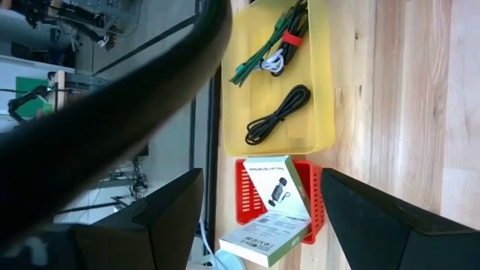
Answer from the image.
Question: Ignoring left-right and up-down, how far ahead of the fingers along the tool axis is the red basket at 241,196? (in inches) Just the number.
Answer: 10.8

Question: What left-right shift would put the TCP in line with the red basket at 241,196? (in inches)
Answer: left: 0.4

Question: Is the fingertip distance to the yellow tray at 319,89 shorter than 5 inches?
Answer: Nope.

